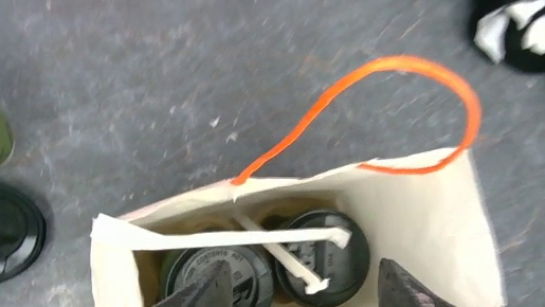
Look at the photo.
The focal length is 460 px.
Query: How far would the fingers have to move in a straight line to touch the paper bag seen at (409,196)? Give it in centimeters.
Result: around 20.6 centimeters
